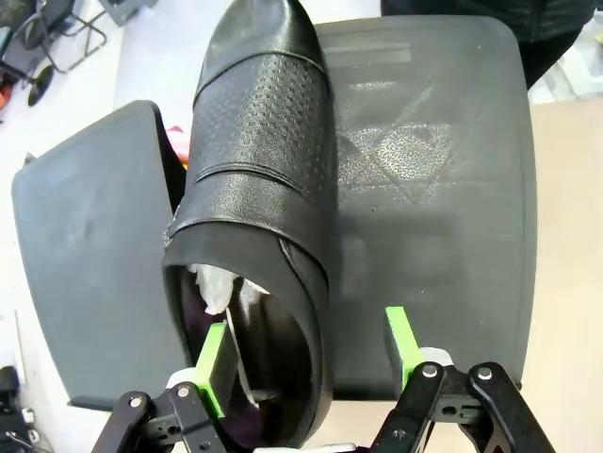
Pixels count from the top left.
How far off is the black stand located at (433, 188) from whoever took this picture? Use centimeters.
It's roughly 18.8 cm from the lens.
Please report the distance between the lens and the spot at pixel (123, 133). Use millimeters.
That's 225 mm.
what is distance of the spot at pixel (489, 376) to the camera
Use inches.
Looks like 3.4 in.
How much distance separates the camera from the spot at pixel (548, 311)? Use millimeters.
The camera is 240 mm from the spot at pixel (548, 311).
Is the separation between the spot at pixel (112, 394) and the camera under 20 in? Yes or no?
Yes
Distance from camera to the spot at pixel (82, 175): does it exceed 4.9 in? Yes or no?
Yes
